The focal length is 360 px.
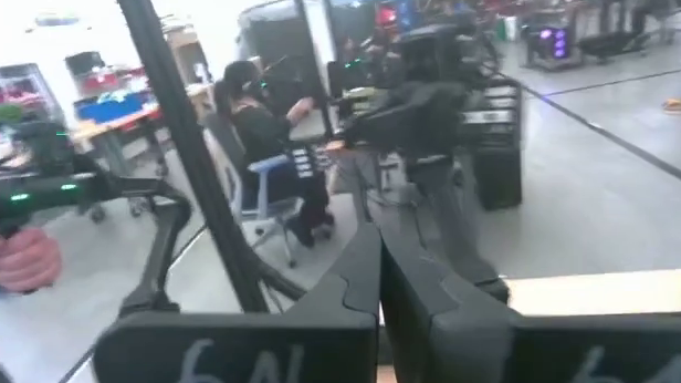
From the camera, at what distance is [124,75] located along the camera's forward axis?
3782mm

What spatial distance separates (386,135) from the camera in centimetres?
28.9

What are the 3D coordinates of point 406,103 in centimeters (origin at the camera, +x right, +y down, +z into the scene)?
(5.3, -7.1, 29.2)

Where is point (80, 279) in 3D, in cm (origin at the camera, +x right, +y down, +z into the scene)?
(-210.1, 70.9, 284.7)

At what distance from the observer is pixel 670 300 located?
588 millimetres

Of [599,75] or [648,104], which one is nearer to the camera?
[648,104]

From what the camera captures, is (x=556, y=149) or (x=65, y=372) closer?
(x=65, y=372)

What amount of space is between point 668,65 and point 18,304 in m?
6.461

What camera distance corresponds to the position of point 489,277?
53.3cm

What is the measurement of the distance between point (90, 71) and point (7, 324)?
244.4 cm

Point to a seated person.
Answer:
[257, 145]

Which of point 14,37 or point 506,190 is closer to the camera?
point 506,190

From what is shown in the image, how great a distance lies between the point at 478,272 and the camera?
541 millimetres

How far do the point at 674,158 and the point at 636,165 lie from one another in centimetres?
22.9

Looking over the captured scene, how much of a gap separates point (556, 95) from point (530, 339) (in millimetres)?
4627

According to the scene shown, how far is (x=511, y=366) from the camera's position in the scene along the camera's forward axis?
0.126 feet

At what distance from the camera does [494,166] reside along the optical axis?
7.247ft

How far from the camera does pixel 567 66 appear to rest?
4.557 meters
